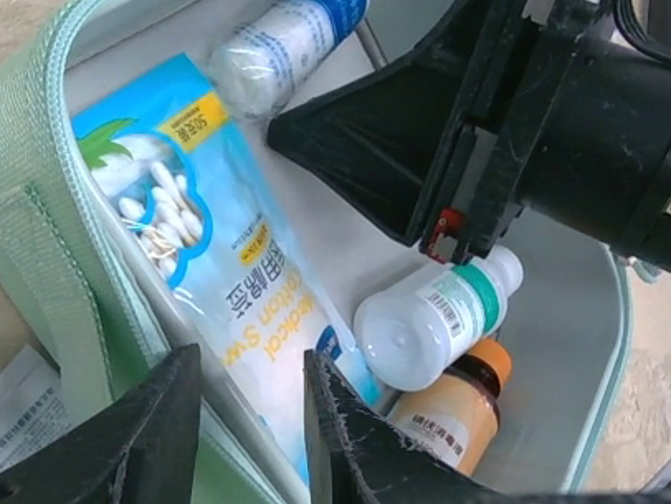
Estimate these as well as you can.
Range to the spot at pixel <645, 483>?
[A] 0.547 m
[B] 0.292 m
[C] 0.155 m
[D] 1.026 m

A

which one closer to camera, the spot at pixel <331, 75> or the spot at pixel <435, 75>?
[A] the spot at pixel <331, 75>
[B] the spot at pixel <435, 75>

B

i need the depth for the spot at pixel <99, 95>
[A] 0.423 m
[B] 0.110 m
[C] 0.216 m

C

